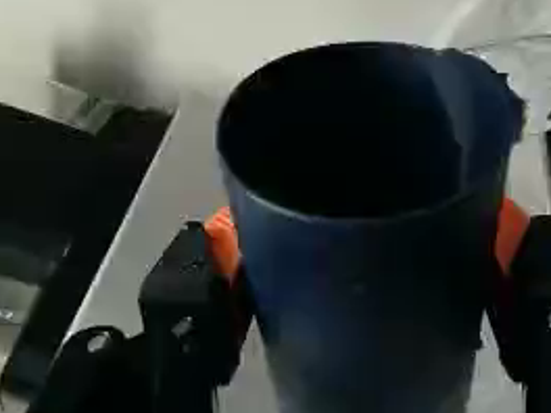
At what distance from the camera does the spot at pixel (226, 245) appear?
15.3cm
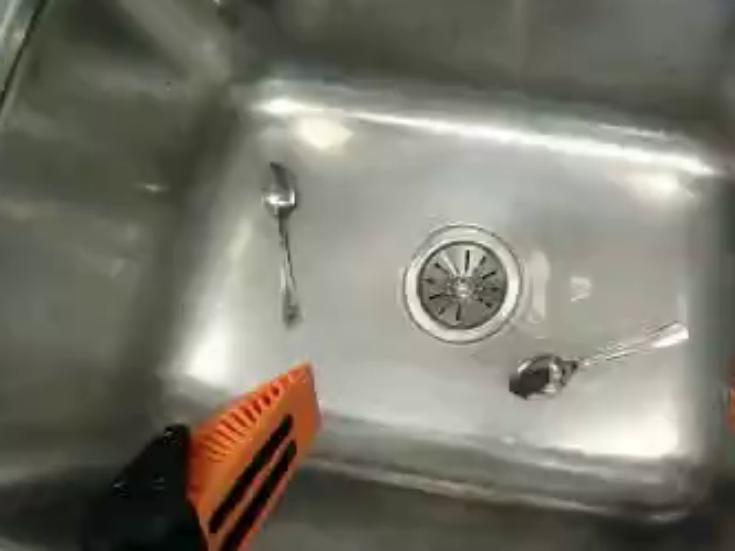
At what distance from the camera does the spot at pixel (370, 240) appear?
53.9cm
